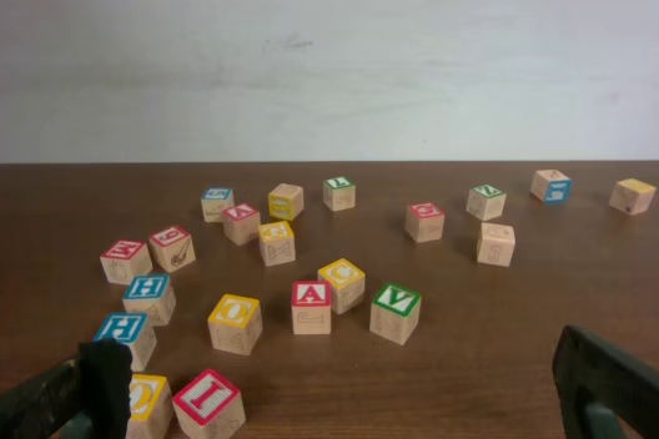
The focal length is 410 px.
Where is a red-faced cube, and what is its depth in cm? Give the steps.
Location: (172, 243)
Edge pixels: (155, 256), (192, 240)
Apparent span = √((192 - 155)² + (256 - 240)²) = 40 px
True span ≈ 3.7 cm
Depth = focal length × true span / apparent span = 410 × 3.7 / 40 = 37.9 cm
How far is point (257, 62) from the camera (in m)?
0.553
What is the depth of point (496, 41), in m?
0.538
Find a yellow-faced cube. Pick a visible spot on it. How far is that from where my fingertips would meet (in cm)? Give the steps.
Where the fingertips would meet: pixel (326, 358), depth ≈ 9.5 cm
Yellow-faced cube: pixel (286, 197), depth ≈ 46.2 cm
Ahead = object depth - fingertip depth = 46.2 - 9.5 = 36.7 cm
Right of the fingertips ≈ -4.9 cm
Down from the fingertips ≈ -5.4 cm
Total distance = √(ahead² + right² + down²) = √(36.7² + (-4.9)² + (-5.4)²) = 37.4 cm
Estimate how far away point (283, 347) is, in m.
0.311
